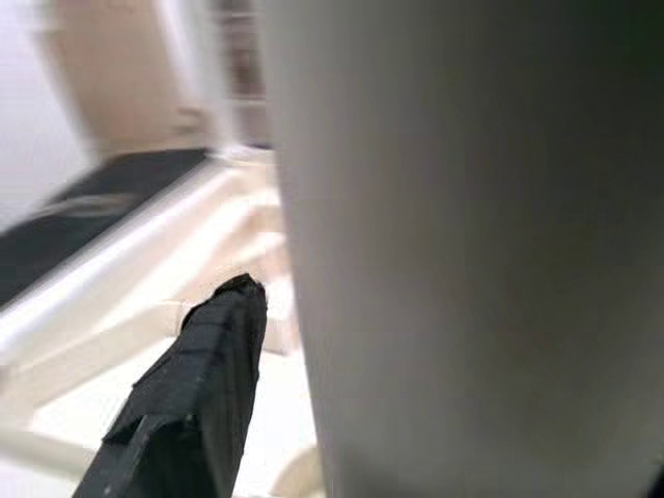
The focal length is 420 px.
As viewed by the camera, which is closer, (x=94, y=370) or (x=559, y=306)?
(x=559, y=306)

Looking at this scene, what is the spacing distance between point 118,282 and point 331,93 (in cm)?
39.3

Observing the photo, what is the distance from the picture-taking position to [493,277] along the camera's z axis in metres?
0.05

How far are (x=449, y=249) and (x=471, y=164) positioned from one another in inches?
0.39

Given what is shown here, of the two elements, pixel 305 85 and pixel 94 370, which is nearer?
pixel 305 85

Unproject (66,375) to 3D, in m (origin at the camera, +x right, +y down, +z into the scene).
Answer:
(-0.188, 0.091, 0.299)

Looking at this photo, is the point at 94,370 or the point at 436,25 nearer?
the point at 436,25

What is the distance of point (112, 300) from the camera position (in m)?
0.36

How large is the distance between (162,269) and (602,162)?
0.41 metres

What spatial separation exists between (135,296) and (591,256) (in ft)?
1.27

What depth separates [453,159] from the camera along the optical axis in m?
0.04

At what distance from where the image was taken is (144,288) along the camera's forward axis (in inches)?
15.02

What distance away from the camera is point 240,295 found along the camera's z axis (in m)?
0.09

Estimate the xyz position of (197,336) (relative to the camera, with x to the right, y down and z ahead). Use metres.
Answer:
(-0.024, 0.016, 0.076)

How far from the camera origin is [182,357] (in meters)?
0.07

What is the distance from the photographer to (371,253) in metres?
0.05

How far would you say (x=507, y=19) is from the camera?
1.54 inches

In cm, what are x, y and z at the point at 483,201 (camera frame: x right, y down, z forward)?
(1.7, -0.5, 4.6)

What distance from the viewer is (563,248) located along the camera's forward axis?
0.156ft
